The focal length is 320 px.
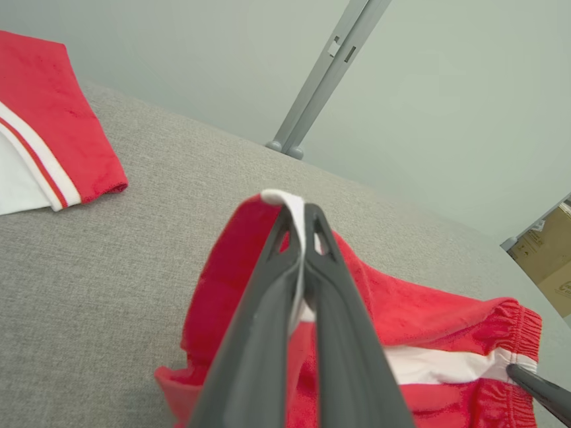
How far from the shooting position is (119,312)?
169mm

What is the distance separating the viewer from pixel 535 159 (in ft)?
2.983

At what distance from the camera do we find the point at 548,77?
752 mm

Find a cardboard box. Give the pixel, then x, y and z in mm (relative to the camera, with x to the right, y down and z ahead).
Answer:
(568, 259), at (934, 150, 1005)

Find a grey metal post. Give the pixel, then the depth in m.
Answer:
(331,62), 0.654 m

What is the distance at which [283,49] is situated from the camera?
604mm

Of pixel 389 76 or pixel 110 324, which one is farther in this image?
pixel 389 76

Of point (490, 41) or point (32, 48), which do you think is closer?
point (32, 48)

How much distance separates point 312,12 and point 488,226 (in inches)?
36.09

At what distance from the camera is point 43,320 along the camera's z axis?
5.89 inches

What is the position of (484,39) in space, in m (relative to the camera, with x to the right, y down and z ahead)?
(0.437, -0.384, 0.684)

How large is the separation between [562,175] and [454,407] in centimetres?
107.8

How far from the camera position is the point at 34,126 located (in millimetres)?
200

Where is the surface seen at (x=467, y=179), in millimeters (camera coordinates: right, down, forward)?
(538, -102, 932)

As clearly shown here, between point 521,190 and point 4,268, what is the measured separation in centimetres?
122.0

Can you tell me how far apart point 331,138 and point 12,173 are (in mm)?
681

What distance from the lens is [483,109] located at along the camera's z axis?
79.0cm

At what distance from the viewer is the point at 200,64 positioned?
0.581 meters
